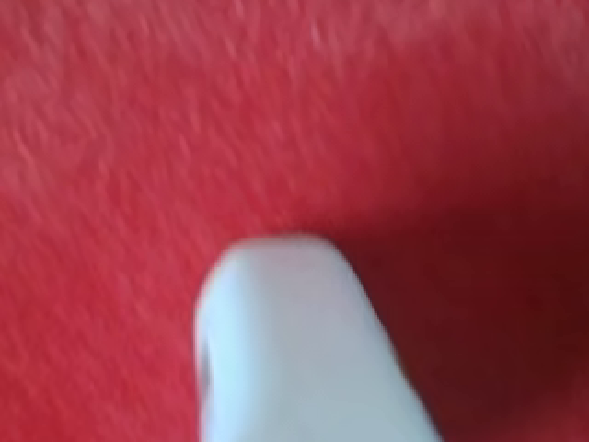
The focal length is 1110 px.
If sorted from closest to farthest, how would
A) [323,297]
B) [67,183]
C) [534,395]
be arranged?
[323,297] → [67,183] → [534,395]

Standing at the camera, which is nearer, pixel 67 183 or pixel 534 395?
pixel 67 183

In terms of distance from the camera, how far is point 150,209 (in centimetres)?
20.6

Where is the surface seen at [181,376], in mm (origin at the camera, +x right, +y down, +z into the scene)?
(-22, 30, 216)

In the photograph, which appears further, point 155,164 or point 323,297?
point 155,164

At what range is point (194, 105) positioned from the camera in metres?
0.203

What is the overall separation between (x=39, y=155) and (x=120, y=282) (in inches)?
1.10

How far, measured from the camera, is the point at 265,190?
0.684 feet

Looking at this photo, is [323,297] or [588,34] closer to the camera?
[323,297]

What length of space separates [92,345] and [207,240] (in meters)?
0.030

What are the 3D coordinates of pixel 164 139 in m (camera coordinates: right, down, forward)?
(-0.024, -0.015, 0.203)

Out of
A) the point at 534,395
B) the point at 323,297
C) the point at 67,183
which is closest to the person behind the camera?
the point at 323,297

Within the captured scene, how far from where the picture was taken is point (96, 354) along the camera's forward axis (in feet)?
0.697

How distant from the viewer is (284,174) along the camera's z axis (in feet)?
0.683

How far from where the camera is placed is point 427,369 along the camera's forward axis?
0.731 ft

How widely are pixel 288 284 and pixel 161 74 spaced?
46 millimetres

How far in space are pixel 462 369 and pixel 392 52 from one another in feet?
0.212

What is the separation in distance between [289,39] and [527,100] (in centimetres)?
4.5

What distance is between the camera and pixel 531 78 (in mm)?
209

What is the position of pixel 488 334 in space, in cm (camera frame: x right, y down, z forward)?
(3.8, 2.2, 22.2)

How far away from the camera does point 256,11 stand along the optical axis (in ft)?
0.656

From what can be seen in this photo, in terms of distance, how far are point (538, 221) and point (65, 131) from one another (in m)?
0.091

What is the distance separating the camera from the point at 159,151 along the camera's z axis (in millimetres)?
204
